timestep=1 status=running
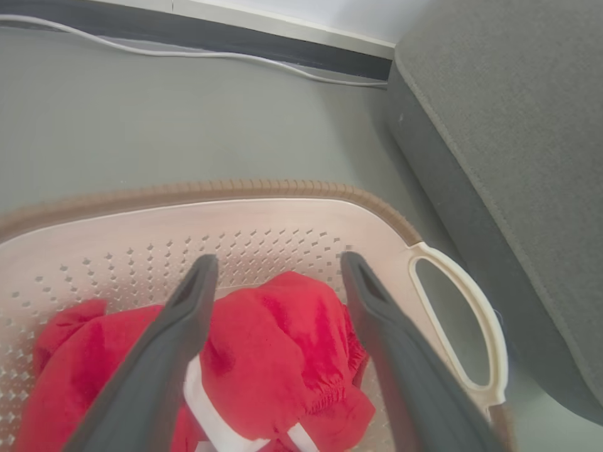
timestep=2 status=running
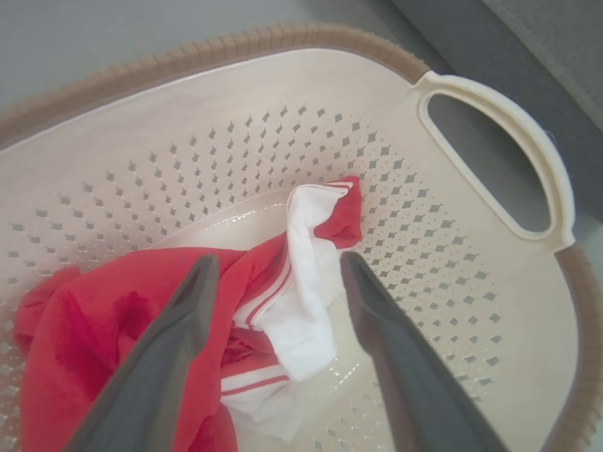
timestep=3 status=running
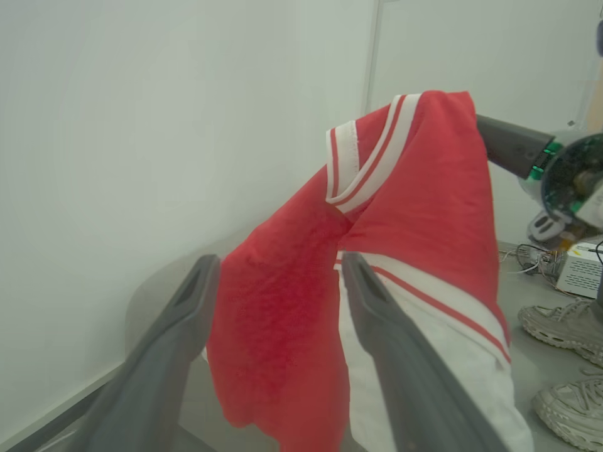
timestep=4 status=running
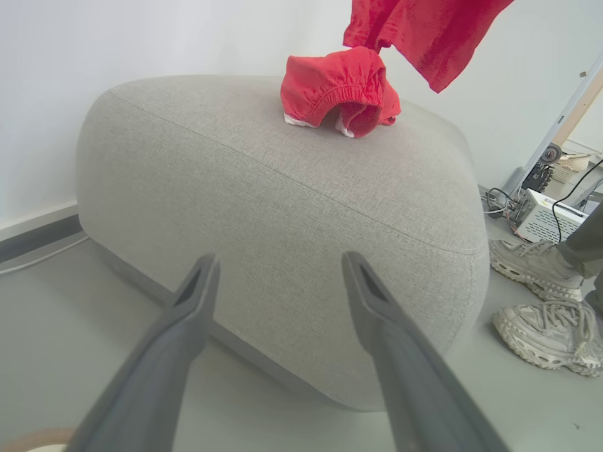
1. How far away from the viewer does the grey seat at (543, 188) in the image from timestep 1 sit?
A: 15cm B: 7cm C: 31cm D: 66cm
C
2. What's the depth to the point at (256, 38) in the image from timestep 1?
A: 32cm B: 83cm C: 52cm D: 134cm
C
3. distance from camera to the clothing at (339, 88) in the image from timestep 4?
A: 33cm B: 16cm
A
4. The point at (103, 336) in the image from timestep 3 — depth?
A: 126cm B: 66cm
B
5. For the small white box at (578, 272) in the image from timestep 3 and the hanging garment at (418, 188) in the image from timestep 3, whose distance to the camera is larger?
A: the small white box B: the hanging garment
A
